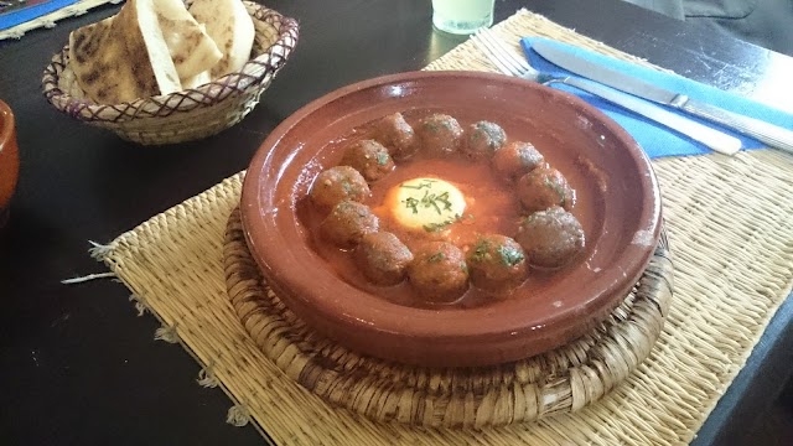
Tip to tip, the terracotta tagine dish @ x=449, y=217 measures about twenty-five centimetres.
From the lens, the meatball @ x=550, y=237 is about fifty-eight centimetres away.
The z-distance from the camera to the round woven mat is fifty-five centimetres.
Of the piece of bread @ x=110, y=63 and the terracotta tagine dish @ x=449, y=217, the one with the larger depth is the piece of bread.
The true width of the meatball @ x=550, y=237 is four centimetres.
